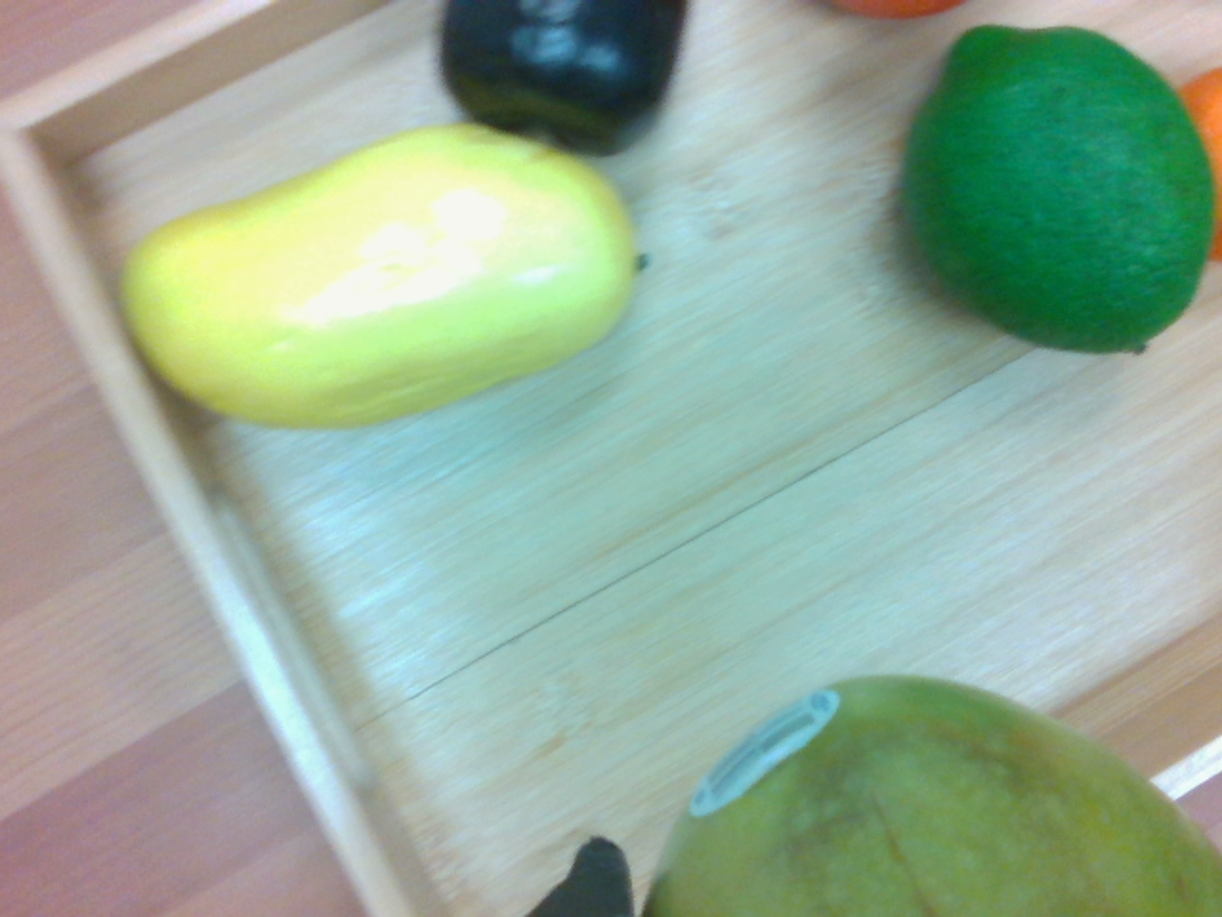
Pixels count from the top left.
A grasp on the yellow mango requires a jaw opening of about 5.7 centimetres.
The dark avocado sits 24.9 centimetres from the camera.
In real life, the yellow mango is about 11.3 centimetres long.
